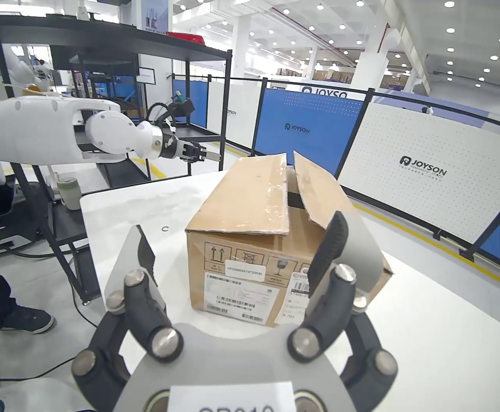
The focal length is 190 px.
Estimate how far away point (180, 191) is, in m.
0.61
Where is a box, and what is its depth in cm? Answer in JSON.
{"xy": [235, 242], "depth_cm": 21.5}
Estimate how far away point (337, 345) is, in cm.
28.5
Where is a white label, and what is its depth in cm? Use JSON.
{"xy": [229, 296], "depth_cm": 26.8}
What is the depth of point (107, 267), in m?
0.34
